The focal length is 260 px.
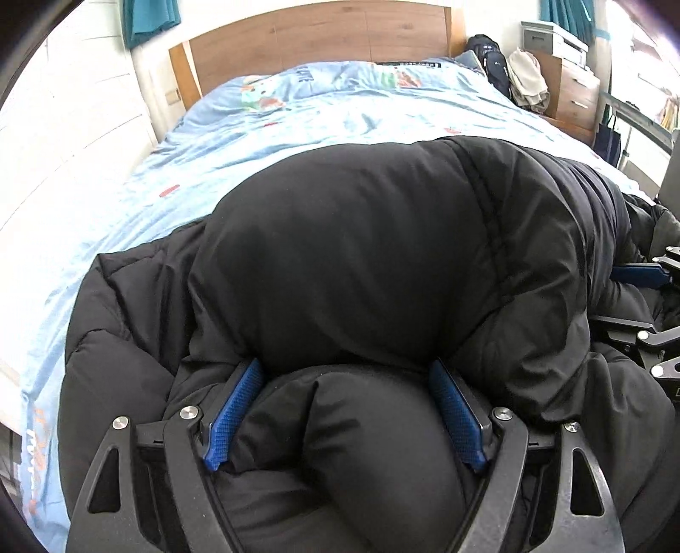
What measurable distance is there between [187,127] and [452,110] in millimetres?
886

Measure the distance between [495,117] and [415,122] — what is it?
24.7 cm

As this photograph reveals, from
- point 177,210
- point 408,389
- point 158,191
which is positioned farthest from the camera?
point 158,191

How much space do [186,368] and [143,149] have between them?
1.484 meters

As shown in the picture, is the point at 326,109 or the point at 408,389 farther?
the point at 326,109

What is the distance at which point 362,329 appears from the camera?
96 millimetres

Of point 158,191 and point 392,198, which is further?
point 158,191

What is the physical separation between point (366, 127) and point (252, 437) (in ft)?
1.689

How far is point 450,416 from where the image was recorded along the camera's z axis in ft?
0.251

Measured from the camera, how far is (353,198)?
9.1 cm

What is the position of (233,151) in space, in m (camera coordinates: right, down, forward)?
(-0.216, -0.264, 0.424)

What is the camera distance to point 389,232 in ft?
0.299

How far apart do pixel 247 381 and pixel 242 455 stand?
0.029 meters

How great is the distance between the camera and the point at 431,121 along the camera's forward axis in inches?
17.66

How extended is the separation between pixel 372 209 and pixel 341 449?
0.080 m

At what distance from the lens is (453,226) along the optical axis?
9.0cm

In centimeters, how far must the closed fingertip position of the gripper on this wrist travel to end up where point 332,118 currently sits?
55.8

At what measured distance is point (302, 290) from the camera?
94 millimetres

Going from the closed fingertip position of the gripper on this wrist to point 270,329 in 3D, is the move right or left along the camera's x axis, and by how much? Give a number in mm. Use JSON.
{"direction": "left", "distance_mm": 29}

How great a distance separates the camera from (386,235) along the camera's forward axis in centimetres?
9.1

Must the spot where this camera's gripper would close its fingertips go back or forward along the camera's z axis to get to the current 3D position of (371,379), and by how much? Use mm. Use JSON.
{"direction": "back", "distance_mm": 44}

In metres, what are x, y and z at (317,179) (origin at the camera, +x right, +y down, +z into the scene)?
(-0.011, -0.042, 0.095)

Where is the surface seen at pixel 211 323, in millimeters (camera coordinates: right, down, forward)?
(-57, 15, 101)

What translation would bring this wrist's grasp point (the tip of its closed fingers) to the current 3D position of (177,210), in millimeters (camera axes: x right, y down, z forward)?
(-229, -141, 166)

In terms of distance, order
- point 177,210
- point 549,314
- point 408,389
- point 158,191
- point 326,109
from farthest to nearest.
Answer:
point 326,109 > point 158,191 > point 177,210 > point 408,389 > point 549,314

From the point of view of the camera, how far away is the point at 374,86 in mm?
729

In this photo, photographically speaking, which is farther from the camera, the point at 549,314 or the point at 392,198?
the point at 392,198
